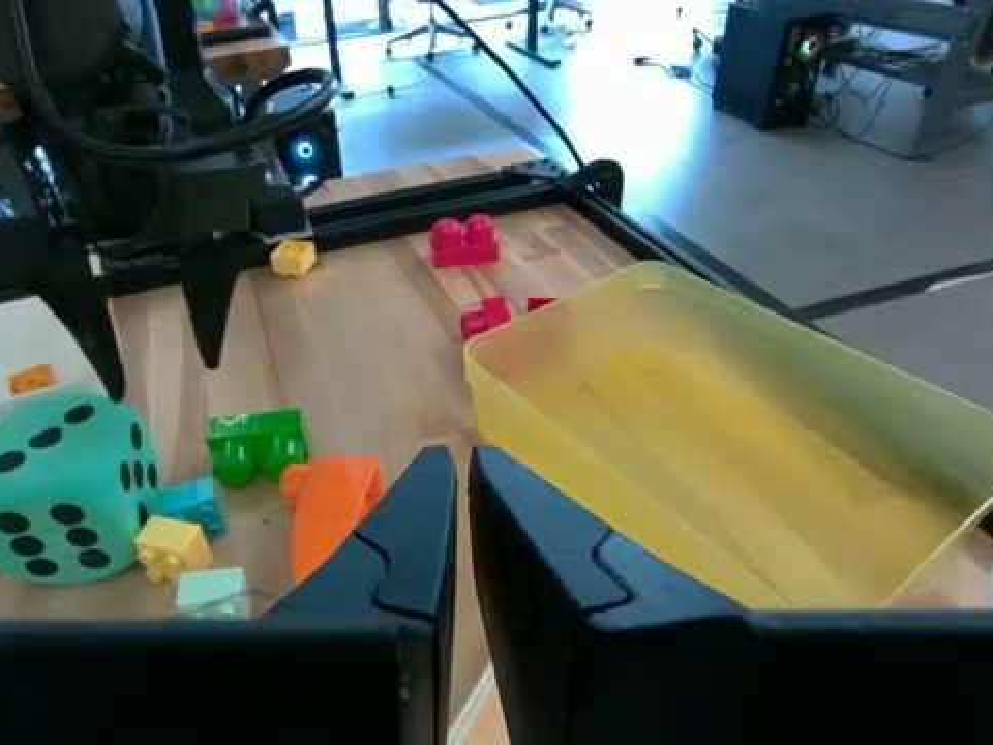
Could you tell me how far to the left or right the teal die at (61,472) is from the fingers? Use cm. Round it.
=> Estimate: 19 centimetres to the left.
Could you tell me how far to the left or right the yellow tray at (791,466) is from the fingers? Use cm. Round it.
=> Estimate: 23 centimetres to the right.
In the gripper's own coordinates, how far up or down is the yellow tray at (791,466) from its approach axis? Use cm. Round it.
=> You'd move 15 centimetres down.
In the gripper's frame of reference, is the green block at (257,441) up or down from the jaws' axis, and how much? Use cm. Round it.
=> It's 14 centimetres down.
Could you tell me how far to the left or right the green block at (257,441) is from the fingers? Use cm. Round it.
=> Estimate: 11 centimetres to the left.
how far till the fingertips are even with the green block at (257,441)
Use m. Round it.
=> About 0.29 metres along the axis.
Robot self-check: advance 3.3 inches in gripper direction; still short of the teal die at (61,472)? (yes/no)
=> yes
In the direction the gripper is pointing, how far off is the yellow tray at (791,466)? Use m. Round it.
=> 0.27 metres or so.
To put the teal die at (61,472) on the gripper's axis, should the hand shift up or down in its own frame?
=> Move the gripper down.
